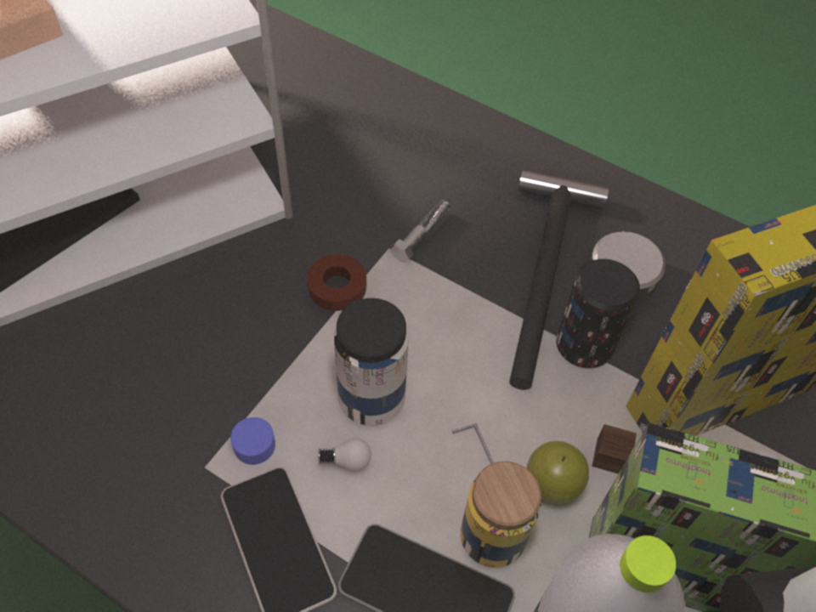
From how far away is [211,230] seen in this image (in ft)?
3.37

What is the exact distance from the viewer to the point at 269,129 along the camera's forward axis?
3.067 ft

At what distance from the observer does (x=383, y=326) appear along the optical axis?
80.1 centimetres

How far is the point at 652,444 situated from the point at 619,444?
0.657 feet

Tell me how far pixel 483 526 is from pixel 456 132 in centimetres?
59.3

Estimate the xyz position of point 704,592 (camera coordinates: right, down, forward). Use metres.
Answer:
(0.266, 0.258, 0.764)

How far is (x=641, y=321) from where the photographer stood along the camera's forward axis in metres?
0.99

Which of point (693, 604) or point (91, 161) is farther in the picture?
point (91, 161)

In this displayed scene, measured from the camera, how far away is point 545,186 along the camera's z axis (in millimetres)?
1074

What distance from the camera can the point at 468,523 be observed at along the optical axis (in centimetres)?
77.3

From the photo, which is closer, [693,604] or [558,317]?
[693,604]

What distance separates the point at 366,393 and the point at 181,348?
24.2cm

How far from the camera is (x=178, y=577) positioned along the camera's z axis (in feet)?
2.64

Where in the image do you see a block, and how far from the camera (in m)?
[613, 448], 0.858 m

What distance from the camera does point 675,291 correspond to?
1.01 m

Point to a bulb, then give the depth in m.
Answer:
[348,455], 0.849 m

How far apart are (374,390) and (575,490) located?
21.7cm

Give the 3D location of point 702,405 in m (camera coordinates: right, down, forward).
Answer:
(0.286, 0.096, 0.827)

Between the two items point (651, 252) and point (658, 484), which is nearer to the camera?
point (658, 484)
